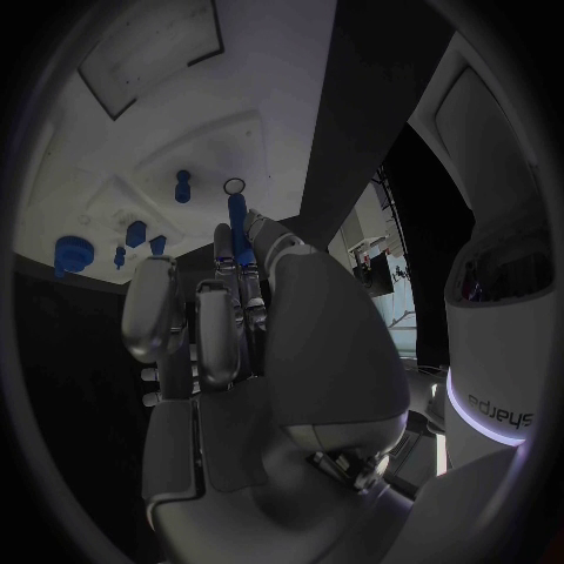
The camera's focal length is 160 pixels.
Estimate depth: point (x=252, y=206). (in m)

0.189 metres.

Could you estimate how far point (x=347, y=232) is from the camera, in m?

1.567 metres.

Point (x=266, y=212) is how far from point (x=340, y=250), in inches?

61.1 inches.

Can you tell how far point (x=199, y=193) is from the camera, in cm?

13.6 centimetres.

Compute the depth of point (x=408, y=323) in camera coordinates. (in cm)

265.7 centimetres.

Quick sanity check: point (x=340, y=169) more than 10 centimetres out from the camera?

Yes.

